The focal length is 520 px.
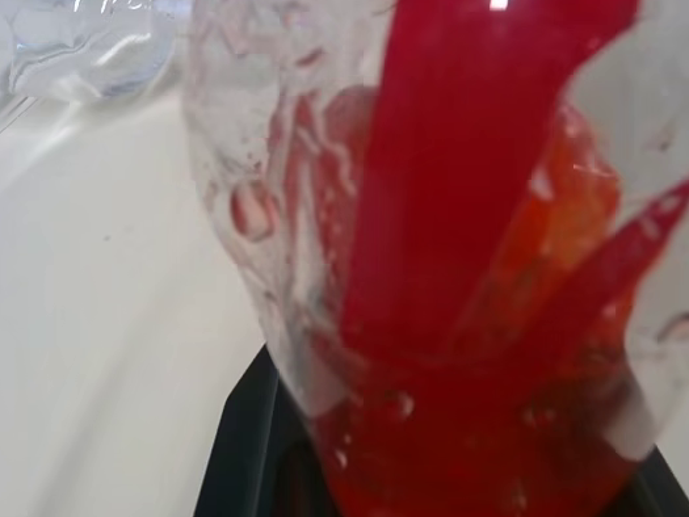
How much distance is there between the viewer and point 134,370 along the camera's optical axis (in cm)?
15.6

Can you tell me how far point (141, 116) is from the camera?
0.812 ft

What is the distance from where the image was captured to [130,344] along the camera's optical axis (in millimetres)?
162

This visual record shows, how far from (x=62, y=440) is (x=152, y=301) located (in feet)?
0.155

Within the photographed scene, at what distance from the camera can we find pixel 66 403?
5.98 inches

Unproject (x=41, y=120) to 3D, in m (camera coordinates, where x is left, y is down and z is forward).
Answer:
(0.150, -0.069, 0.258)

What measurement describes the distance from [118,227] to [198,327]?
64 mm

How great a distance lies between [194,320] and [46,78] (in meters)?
0.166

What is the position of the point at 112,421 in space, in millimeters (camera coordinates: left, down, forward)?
(64, 45, 146)

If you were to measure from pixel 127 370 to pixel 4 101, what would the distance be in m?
0.199

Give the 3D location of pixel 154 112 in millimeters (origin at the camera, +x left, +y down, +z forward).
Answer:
(91, -70, 248)

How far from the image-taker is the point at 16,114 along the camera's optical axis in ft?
0.864

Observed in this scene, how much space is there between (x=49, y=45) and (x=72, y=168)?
6.4 centimetres

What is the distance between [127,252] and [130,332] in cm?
3.6

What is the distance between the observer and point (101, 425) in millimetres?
146

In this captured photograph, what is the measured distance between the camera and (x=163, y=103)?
0.824 ft

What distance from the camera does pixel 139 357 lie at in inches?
6.24

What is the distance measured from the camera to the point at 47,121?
0.256m
